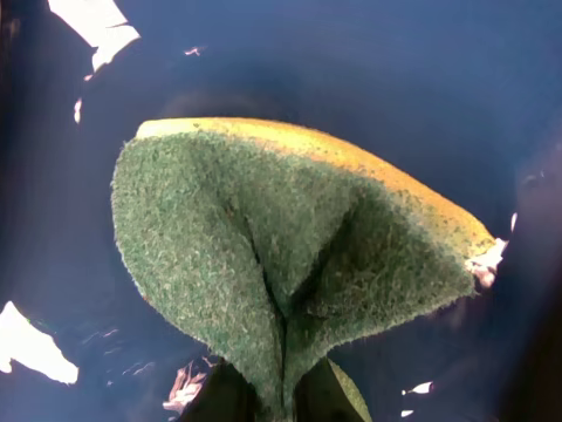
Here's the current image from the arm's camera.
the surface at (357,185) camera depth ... 76mm
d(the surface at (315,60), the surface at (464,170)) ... 53mm
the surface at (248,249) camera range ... 80mm
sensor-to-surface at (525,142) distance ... 111mm
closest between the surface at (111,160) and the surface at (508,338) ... the surface at (111,160)
